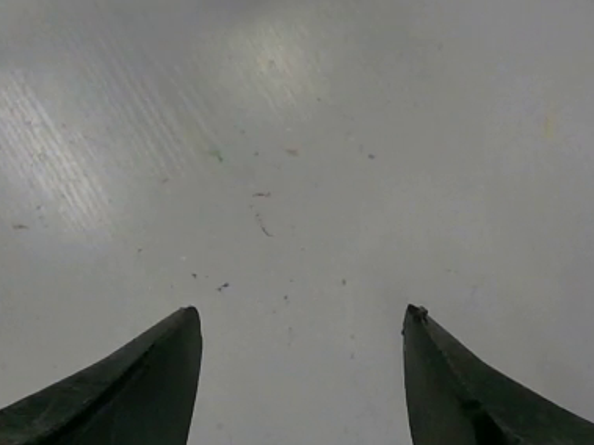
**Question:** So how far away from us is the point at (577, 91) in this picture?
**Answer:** 325 mm

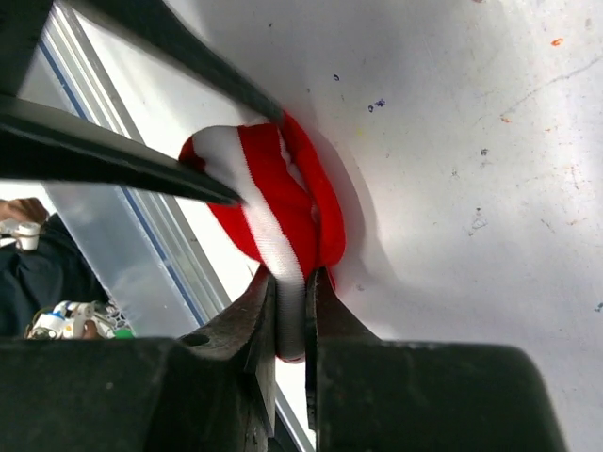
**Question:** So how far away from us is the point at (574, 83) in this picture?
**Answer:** 73 mm

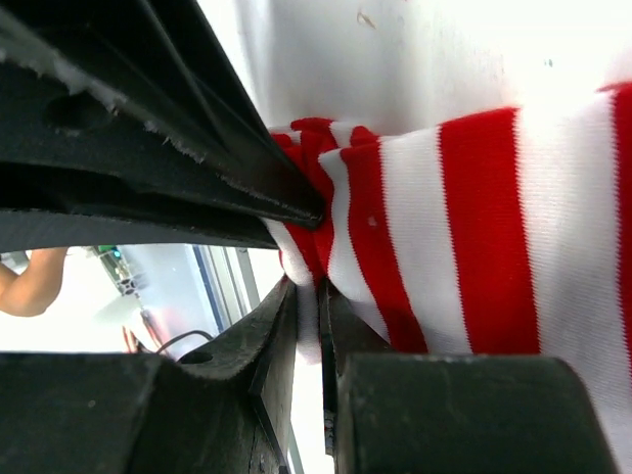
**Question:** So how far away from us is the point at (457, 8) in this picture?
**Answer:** 81 mm

